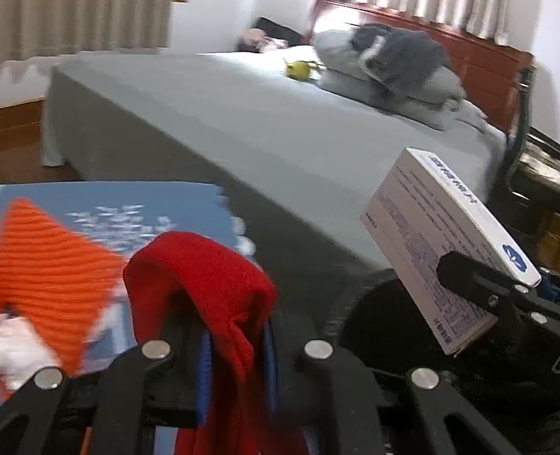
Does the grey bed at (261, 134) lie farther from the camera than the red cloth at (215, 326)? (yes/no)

yes

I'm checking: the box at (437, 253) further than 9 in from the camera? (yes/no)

no

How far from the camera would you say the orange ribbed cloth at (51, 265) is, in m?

The depth is 0.222 m.

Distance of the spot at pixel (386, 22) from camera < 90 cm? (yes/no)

no

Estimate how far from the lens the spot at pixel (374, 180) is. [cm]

Roughly 74.9 cm from the viewpoint.

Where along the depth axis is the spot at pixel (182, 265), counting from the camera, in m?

About 0.094 m.

